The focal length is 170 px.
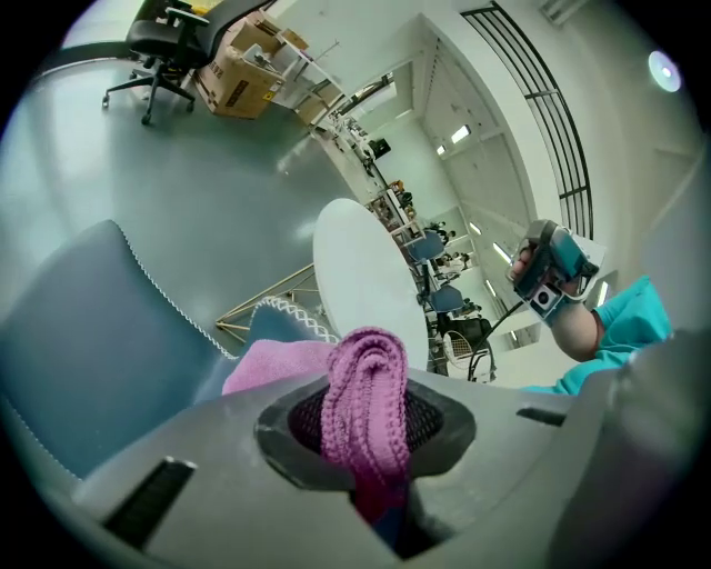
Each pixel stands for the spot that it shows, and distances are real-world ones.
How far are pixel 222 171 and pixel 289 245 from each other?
0.665 metres

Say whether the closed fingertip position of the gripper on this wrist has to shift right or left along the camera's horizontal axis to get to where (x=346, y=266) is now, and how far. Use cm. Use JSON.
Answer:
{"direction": "left", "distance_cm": 3.2}

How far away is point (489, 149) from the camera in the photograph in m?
2.260

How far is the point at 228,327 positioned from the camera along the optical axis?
644 millimetres

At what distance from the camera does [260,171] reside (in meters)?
1.041

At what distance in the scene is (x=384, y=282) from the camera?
435 mm

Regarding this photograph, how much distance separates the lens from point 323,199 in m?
1.715

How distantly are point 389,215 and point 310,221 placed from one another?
174.3cm

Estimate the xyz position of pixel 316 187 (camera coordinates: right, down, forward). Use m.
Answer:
(-0.473, -1.053, 1.670)

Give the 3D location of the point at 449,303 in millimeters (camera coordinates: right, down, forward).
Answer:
(1347, 316, 2321)

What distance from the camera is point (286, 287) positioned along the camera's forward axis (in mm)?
948

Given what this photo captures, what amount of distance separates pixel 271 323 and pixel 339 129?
5004 millimetres

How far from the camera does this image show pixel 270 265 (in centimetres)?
93.2

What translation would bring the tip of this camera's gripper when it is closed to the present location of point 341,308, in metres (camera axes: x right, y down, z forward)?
(-0.035, -0.014, 0.145)

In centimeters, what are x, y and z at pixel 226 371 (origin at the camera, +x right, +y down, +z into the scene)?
(-22.8, 15.3, 22.3)

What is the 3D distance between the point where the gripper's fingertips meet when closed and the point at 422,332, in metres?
0.476

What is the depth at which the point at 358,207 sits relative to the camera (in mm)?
456

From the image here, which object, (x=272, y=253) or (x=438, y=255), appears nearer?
(x=272, y=253)

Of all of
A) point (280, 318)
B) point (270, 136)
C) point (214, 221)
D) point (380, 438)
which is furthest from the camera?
point (270, 136)

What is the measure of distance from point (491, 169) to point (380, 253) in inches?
168.04

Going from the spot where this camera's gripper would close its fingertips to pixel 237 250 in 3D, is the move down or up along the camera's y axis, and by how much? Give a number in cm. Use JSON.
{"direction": "up", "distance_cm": 22.6}

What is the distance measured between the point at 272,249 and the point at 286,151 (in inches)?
48.28

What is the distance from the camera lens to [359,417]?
69 millimetres

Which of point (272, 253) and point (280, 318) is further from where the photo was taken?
point (272, 253)

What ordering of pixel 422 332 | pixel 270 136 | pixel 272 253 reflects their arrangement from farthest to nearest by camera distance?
pixel 270 136, pixel 272 253, pixel 422 332

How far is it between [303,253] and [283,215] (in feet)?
1.096

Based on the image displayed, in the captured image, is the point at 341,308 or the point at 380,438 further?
the point at 341,308
